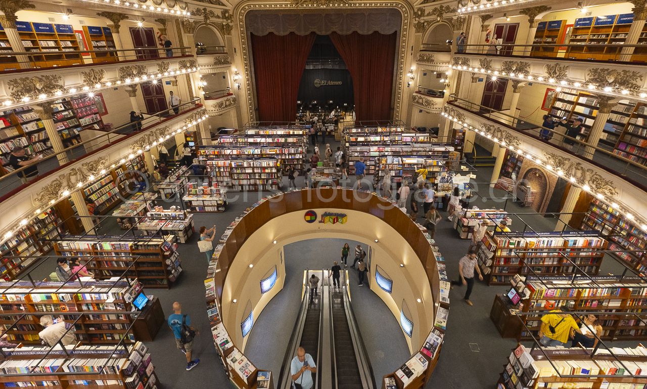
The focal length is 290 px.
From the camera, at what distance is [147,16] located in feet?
40.5

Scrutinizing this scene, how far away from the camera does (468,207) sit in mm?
10133

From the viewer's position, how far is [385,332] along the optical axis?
350 inches

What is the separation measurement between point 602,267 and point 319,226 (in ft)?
26.9

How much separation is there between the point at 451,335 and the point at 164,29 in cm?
1602

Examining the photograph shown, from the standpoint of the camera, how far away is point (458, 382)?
502 centimetres

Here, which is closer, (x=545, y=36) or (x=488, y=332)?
(x=488, y=332)

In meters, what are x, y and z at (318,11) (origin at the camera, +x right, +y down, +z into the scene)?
(-0.26, -9.85, 15.90)

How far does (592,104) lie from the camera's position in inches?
377

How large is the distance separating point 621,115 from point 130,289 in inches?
528

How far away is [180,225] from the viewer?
8.69 meters

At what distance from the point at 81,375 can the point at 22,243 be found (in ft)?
21.1

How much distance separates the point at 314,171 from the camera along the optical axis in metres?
11.6

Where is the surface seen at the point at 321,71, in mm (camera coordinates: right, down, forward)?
(-174, -9393, 22516)

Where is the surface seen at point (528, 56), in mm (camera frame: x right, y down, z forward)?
(6199, -4148, 8883)

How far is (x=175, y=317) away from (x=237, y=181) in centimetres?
746

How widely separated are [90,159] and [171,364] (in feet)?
20.3

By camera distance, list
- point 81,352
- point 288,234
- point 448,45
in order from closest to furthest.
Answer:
1. point 81,352
2. point 288,234
3. point 448,45

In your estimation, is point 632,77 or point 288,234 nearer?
point 632,77

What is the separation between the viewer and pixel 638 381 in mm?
4074

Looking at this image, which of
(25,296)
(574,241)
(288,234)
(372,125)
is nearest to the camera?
(25,296)

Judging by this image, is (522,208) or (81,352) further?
(522,208)

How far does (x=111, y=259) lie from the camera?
24.5 ft
